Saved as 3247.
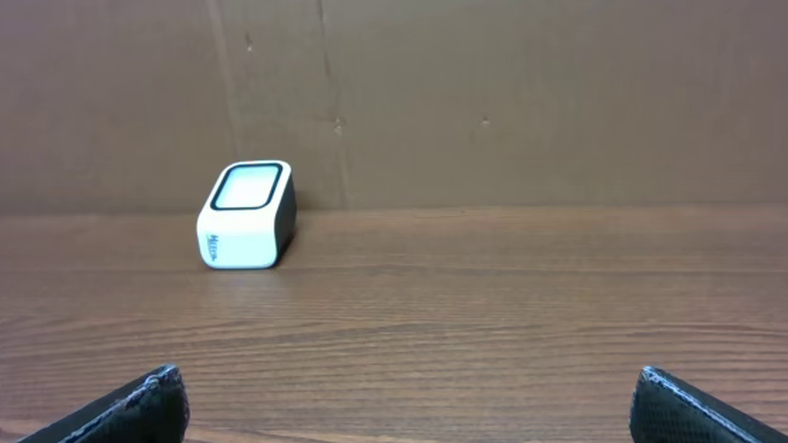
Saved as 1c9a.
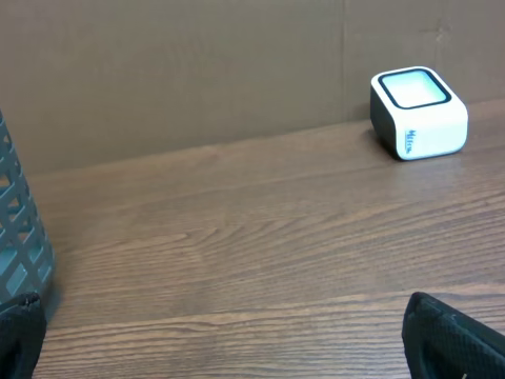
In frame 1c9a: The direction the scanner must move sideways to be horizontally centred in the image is left.
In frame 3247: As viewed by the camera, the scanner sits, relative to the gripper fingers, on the left.
